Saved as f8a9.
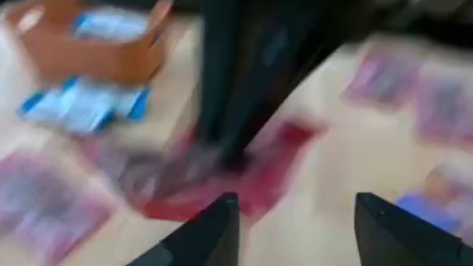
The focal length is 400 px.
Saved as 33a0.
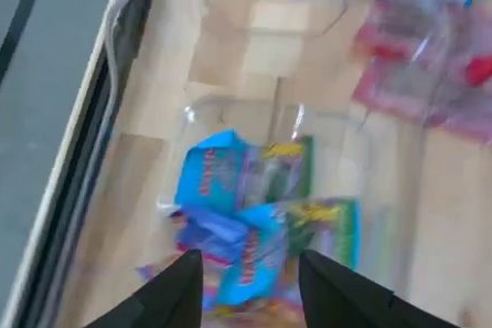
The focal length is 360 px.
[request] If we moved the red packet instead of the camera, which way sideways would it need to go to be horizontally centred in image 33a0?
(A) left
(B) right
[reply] (A)
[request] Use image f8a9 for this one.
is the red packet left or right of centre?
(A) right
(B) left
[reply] (B)
